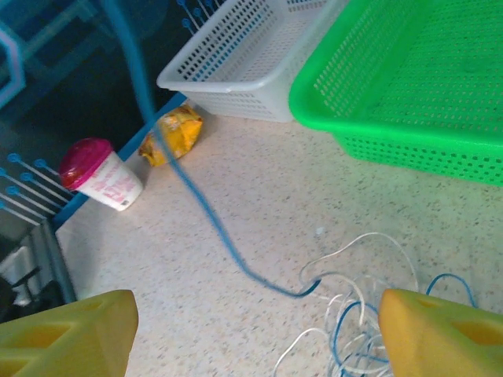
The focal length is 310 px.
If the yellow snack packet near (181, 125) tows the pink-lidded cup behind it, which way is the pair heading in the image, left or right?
right
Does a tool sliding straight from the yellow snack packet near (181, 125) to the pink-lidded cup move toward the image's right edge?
no
